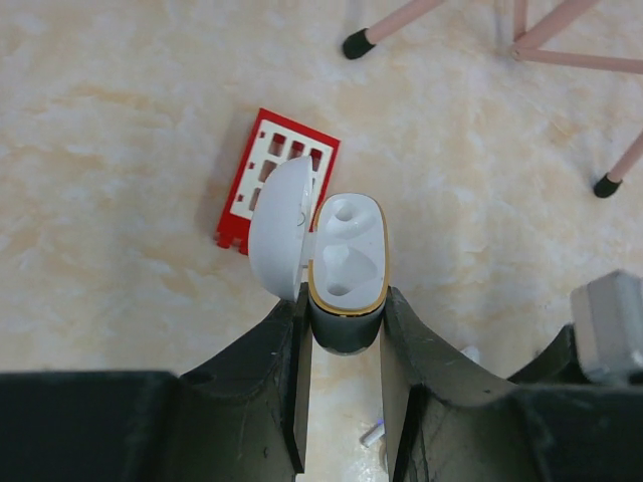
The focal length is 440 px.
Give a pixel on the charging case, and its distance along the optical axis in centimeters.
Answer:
(346, 252), 12.5 centimeters

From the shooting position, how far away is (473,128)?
40.8 centimetres

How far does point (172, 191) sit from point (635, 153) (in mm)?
405

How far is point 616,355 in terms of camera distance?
0.154m

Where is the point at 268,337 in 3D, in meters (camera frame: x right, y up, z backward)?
(-0.011, -0.021, -0.096)

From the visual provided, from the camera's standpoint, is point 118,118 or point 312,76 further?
point 312,76

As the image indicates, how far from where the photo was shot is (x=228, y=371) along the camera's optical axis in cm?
7.7

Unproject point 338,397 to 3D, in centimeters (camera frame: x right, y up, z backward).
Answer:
(1.3, -11.8, -32.6)

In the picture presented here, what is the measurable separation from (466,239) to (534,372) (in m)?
0.160

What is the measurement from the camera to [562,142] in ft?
1.444

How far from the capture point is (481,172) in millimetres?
402

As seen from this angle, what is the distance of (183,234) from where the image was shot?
1.030 ft

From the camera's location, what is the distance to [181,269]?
309mm

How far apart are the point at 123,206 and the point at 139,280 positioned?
0.053m

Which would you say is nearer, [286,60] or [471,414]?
[471,414]

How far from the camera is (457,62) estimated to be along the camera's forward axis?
1.364ft

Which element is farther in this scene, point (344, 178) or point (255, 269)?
point (344, 178)

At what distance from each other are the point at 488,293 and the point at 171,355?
26.7 cm
